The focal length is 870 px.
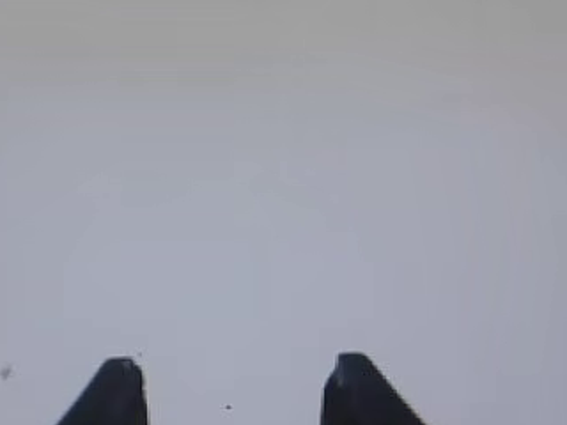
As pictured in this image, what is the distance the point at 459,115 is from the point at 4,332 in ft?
0.831

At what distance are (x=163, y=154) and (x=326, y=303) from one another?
11.6 cm

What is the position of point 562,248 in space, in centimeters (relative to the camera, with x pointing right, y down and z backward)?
(12.9, 1.7, -41.2)

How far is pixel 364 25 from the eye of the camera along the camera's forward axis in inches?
19.85

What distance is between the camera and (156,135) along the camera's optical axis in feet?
1.455

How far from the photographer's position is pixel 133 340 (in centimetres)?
37.0

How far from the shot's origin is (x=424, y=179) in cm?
43.4

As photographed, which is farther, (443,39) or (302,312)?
(443,39)

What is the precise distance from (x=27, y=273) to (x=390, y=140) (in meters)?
0.192

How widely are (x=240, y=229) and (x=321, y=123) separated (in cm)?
8.2

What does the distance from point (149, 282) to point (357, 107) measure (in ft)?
0.498

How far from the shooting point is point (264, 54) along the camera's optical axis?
485 millimetres

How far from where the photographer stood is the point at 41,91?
458 millimetres

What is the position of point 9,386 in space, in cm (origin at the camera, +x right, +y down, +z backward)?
(-11.3, 7.2, -35.4)

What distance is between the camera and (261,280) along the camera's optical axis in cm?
39.2

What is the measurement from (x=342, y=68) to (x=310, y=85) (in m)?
0.023

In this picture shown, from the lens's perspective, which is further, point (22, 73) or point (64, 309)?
point (22, 73)

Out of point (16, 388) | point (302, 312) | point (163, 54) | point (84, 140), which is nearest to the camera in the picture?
point (16, 388)

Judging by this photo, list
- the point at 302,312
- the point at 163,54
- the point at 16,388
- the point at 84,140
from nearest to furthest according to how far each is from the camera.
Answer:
the point at 16,388, the point at 302,312, the point at 84,140, the point at 163,54

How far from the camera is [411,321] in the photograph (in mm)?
383

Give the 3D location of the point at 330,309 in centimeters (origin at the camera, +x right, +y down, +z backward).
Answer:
(2.1, 4.2, -38.5)

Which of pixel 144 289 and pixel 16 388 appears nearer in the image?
pixel 16 388

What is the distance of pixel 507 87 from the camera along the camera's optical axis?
477 millimetres
